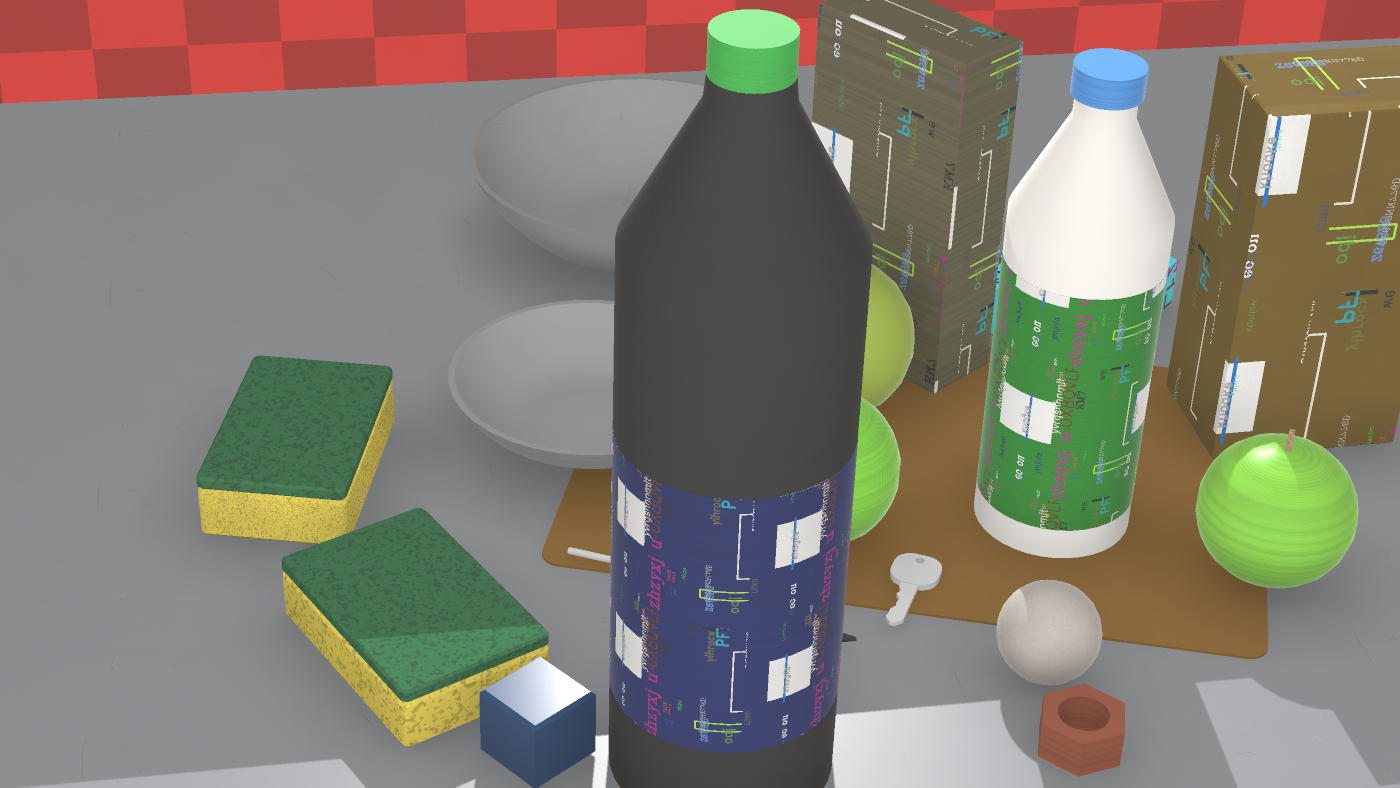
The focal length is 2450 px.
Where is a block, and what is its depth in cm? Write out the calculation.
Position in the image: (537, 722)
Endpoints: (487, 753), (588, 689)
Size in pixels = √((588 - 487)² + (753 - 689)²) = 120 px
Actual size ≈ 4.8 cm
Depth = focal length · actual size / size in pixels = 2450 · 4.8 / 120 = 98.0 cm
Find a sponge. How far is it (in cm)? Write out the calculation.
Position in the image: (410, 622)
Endpoints: (341, 675), (473, 558)
Size in pixels = √((473 - 341)² + (675 - 558)²) = 176 px
Actual size ≈ 7.3 cm
Depth = focal length · actual size / size in pixels = 2450 · 7.3 / 176 = 101.6 cm
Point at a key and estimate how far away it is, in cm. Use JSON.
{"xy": [911, 581], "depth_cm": 105.3}
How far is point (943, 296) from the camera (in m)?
1.15
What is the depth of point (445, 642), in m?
0.97
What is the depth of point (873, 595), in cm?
104.9
